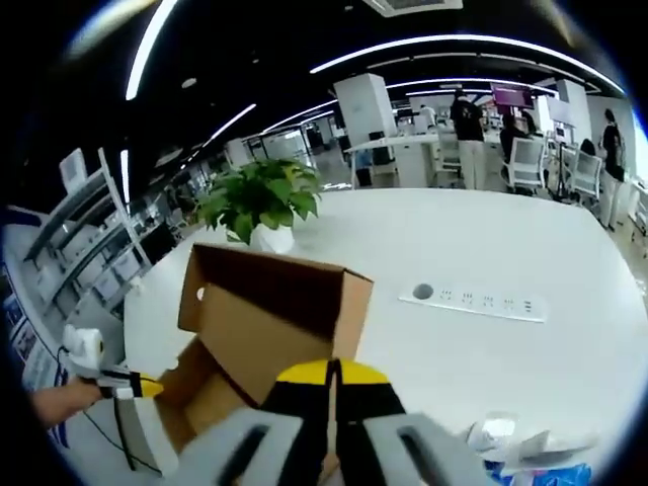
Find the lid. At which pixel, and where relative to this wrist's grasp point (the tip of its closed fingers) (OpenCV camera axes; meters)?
[269,304], offset (-0.075, -0.011, 0.079)

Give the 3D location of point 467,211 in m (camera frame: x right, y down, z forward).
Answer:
(0.424, -0.156, 0.568)

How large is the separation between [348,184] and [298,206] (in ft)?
12.607

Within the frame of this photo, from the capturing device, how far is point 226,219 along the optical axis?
53.6 cm

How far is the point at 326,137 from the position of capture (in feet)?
17.669

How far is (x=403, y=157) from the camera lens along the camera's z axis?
2625mm

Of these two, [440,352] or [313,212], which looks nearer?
[440,352]

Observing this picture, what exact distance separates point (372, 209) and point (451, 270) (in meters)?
0.430

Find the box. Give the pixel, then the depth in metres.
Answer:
(217, 380), 0.314 metres

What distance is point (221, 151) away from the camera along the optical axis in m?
5.287

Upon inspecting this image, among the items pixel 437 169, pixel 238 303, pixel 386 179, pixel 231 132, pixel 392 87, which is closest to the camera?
pixel 238 303

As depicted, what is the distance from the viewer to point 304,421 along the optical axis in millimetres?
59

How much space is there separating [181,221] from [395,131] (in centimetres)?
573.9

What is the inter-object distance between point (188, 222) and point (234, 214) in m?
4.796

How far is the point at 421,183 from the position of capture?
269.3cm

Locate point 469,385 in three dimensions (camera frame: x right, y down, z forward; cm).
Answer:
(18.2, 16.7, 20.7)

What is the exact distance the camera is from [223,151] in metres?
5.322

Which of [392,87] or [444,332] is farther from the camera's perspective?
[392,87]

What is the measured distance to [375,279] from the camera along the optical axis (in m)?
0.443

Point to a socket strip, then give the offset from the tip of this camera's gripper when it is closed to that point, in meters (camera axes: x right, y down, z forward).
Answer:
[474, 299], offset (0.241, 0.014, 0.190)
